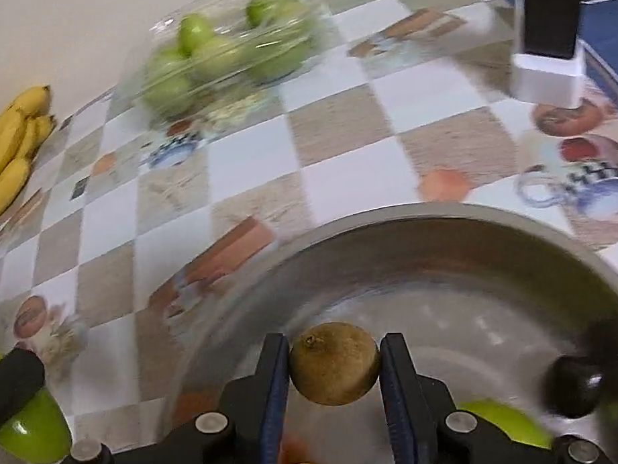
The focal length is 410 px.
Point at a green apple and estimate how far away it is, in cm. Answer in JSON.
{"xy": [195, 28], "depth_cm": 34.5}
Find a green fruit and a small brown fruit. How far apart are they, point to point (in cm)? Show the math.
Green fruit: pixel (38, 434), depth ≈ 11.6 cm
Small brown fruit: pixel (333, 358), depth ≈ 11.2 cm
Gap across the image ≈ 12.0 cm
Depth gap = 11.6 - 11.2 = 0.4 cm
Distance = √(gap across the image² + depth gap²) = √(12.0² + 0.4²) = 12.0 cm
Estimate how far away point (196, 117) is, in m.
0.332
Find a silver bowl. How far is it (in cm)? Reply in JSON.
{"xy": [490, 295], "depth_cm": 18.6}
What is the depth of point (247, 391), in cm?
9.0
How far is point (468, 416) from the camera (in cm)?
7.6
